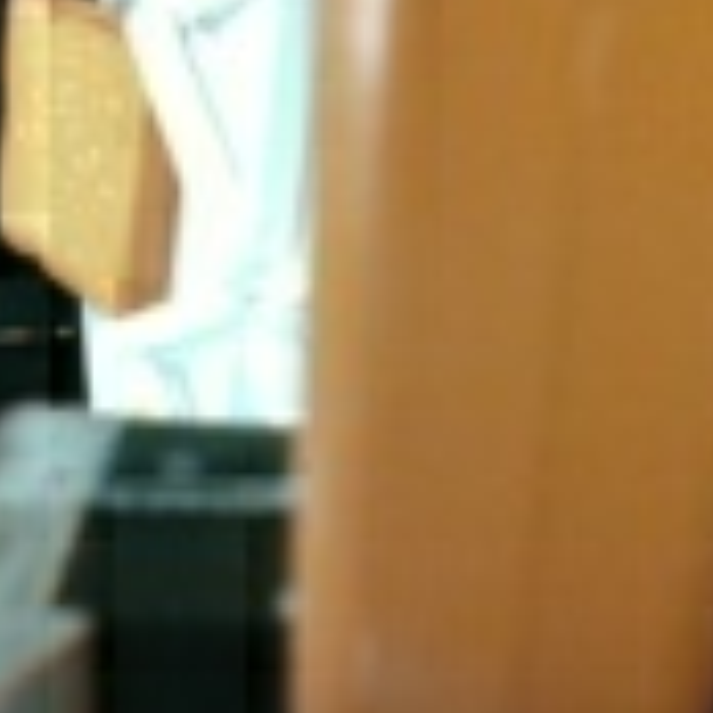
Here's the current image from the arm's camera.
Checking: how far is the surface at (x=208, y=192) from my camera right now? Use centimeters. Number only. 28.1
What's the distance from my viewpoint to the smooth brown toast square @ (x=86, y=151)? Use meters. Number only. 0.353
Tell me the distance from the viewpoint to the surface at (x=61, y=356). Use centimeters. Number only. 76.3
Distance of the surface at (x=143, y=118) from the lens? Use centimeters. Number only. 33.0
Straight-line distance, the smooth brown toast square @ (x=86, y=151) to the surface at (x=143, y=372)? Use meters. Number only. 0.065
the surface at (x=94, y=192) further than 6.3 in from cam yep
